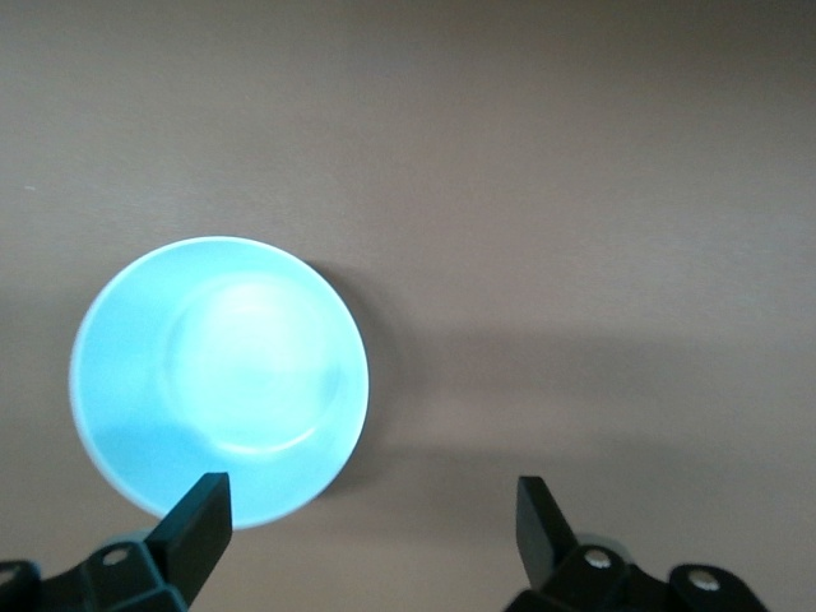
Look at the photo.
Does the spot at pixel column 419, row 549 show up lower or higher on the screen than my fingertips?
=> Lower
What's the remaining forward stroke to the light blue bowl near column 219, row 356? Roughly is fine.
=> 3 inches
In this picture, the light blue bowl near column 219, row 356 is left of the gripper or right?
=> Left
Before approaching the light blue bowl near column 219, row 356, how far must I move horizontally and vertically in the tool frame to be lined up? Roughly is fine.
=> Left by 3 inches / up by 1 inch
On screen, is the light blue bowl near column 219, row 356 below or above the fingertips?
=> Above
